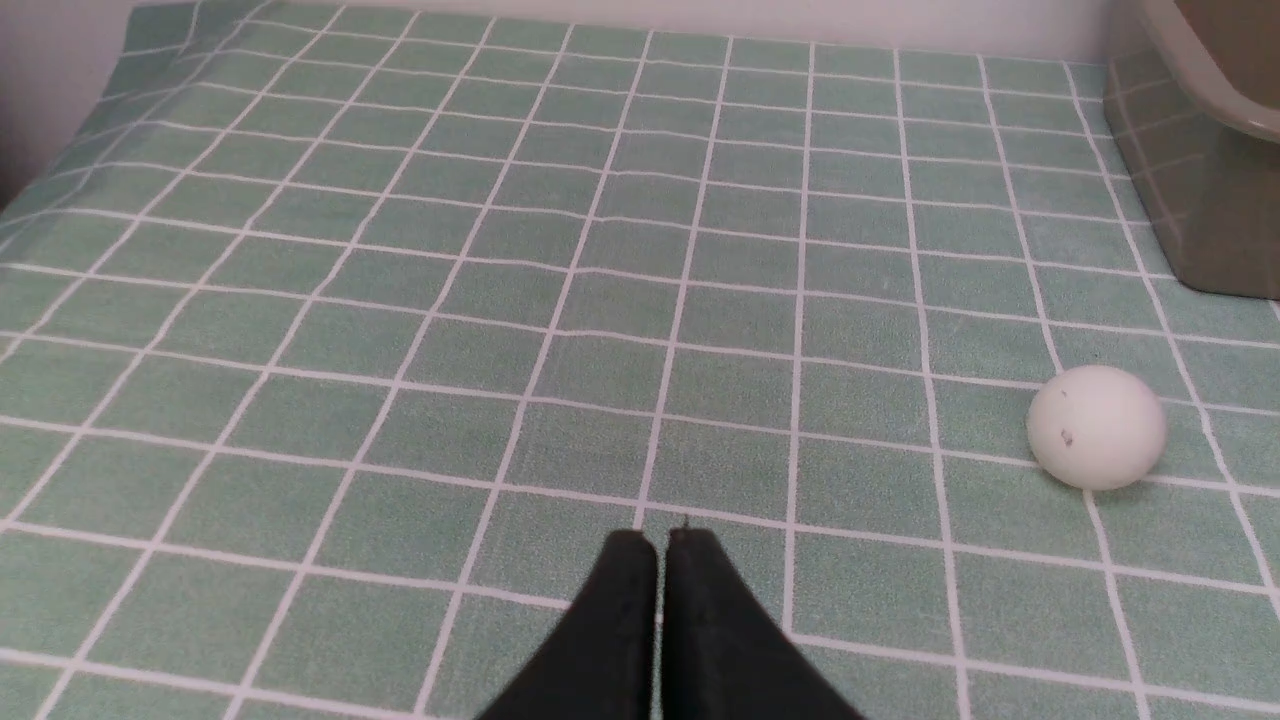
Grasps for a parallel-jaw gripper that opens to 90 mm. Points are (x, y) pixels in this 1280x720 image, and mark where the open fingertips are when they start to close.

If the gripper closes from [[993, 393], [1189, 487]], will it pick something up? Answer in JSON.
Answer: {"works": true}

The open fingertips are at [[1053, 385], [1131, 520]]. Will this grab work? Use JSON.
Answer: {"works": true}

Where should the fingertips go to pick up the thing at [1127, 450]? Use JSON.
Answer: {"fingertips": [[992, 403], [1179, 496]]}

